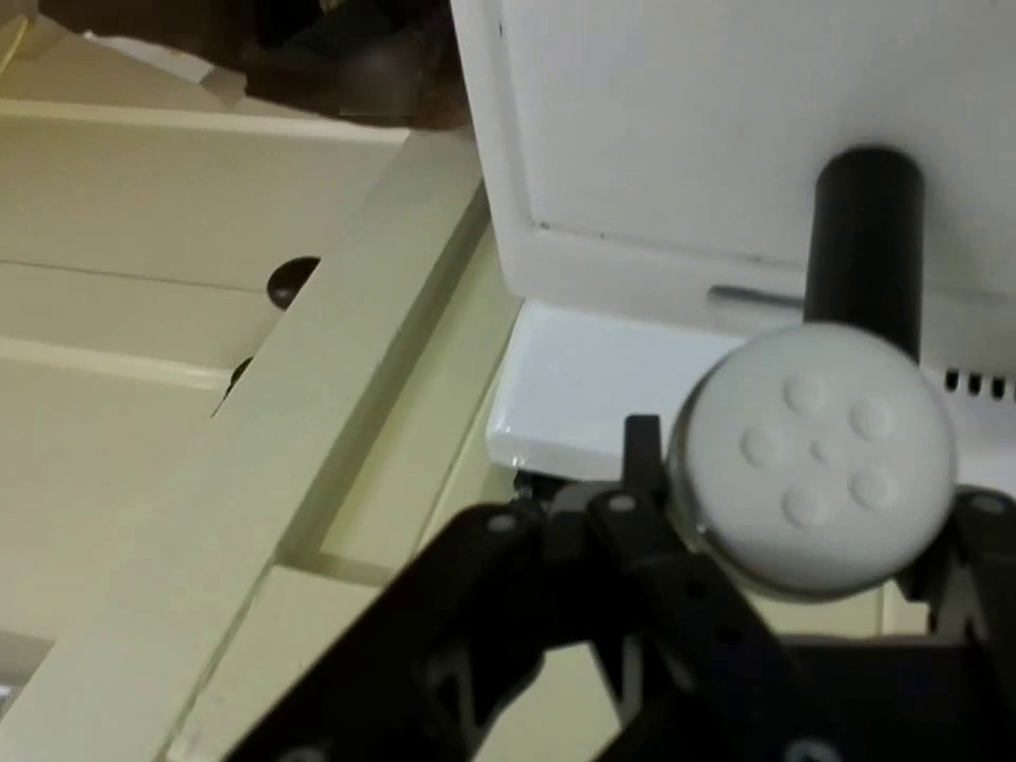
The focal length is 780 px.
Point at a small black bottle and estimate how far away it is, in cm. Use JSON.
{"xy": [869, 243], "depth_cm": 26.3}
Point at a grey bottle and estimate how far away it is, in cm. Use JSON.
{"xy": [816, 461], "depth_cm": 12.4}
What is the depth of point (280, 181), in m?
0.871
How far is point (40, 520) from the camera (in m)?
0.600
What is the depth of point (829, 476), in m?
0.124
